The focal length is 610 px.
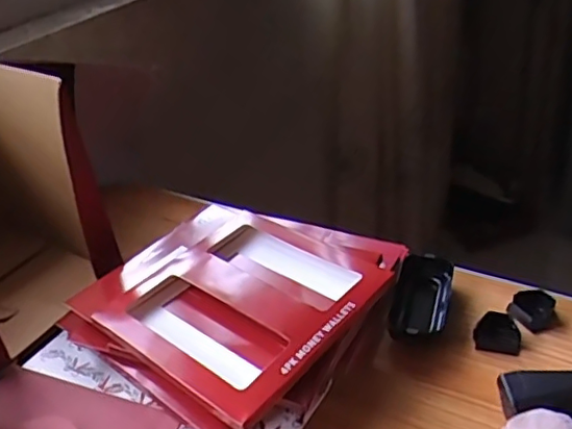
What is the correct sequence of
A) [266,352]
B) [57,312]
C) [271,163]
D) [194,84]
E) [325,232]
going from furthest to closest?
[271,163] → [194,84] → [325,232] → [57,312] → [266,352]

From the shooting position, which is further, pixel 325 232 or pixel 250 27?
pixel 250 27

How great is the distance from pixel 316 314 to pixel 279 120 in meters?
1.019

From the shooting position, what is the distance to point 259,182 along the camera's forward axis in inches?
68.52

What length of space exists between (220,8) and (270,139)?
0.431m

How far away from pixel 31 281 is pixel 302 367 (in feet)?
1.297

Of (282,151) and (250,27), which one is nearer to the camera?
(250,27)

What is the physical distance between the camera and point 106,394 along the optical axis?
0.526 meters

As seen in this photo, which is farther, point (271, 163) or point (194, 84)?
point (271, 163)

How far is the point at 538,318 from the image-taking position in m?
0.568

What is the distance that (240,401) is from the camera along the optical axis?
1.447ft

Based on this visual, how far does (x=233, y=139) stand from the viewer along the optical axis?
1.604 m

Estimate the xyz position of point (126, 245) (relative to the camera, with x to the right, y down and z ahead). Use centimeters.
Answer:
(-19.7, 3.8, 75.6)

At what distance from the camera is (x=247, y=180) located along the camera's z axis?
1.735m

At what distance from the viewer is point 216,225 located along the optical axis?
2.111 ft

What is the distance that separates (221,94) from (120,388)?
103.5 cm

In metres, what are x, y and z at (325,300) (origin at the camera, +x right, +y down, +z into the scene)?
(0.035, 0.077, 0.546)

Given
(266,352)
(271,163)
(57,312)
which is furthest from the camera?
(271,163)

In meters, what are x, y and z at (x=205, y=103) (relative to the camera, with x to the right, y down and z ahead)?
(-0.199, -0.275, 1.515)

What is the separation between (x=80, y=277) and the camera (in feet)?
2.219

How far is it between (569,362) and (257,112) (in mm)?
1070

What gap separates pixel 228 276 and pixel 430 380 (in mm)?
200

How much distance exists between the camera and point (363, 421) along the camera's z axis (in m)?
0.505
